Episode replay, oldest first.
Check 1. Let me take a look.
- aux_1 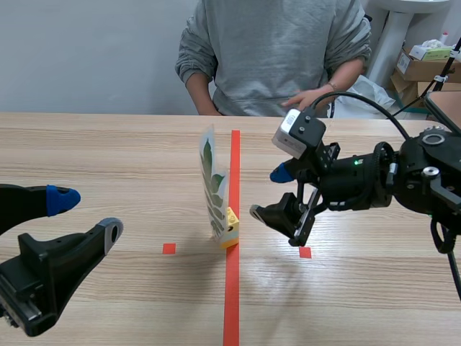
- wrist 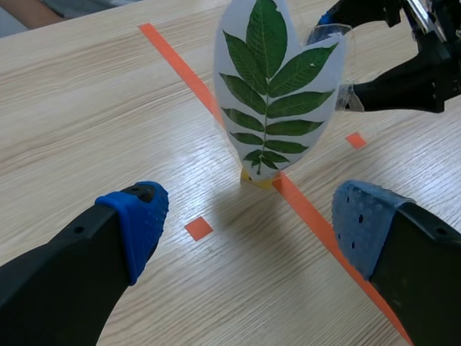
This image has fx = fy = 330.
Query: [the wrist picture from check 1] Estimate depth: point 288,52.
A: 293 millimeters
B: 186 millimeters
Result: B
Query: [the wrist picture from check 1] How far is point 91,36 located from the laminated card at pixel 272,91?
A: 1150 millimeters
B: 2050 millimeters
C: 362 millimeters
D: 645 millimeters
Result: C
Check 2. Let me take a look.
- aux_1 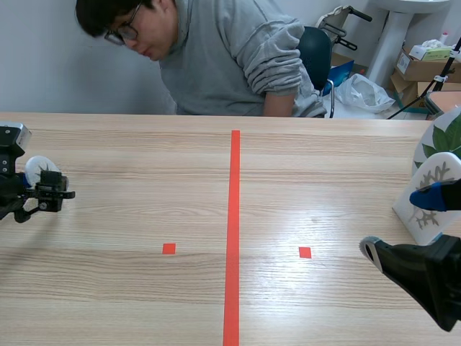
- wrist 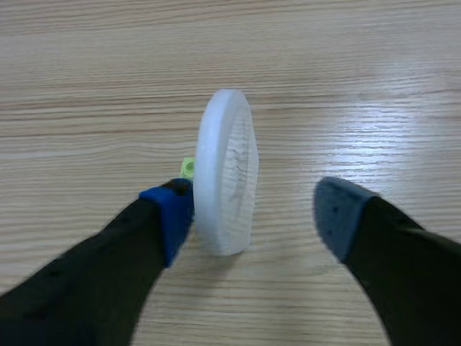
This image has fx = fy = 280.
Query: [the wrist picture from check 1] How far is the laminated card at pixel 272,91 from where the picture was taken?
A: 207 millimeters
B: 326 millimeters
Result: A
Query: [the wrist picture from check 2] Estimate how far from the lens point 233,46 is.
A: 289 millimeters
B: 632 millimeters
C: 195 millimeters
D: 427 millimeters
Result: C
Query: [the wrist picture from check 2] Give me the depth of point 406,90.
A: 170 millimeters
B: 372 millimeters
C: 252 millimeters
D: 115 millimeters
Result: A
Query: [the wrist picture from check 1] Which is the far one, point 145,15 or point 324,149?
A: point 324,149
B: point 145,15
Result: B
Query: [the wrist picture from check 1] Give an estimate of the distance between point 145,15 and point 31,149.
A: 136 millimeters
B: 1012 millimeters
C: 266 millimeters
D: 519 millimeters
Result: C
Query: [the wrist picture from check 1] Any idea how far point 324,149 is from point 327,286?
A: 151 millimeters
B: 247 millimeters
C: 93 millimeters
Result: A
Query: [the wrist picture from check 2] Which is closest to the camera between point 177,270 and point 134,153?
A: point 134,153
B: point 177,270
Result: B
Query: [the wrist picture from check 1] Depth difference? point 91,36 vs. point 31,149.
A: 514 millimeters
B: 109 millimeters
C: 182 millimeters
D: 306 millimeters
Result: B
